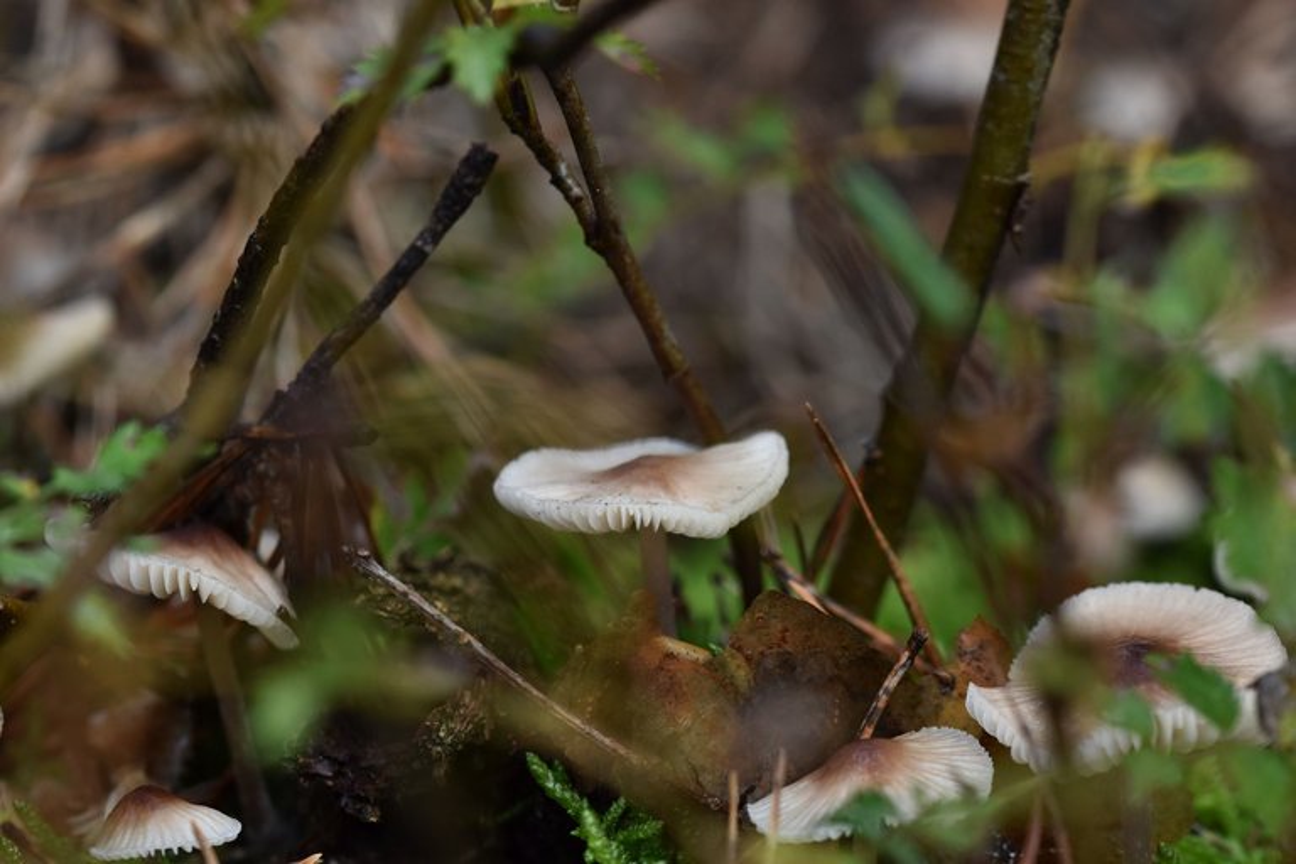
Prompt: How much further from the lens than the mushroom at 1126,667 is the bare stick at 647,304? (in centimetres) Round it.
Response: Around 4 cm, I think.

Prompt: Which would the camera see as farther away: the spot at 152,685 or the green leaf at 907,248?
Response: My answer is the spot at 152,685.

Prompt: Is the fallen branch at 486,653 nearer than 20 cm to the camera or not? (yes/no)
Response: no

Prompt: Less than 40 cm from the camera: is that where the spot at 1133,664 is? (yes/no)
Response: yes

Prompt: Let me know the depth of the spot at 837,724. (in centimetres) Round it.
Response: Its depth is about 27 cm.

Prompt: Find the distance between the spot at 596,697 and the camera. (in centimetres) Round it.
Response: It's about 28 cm away.

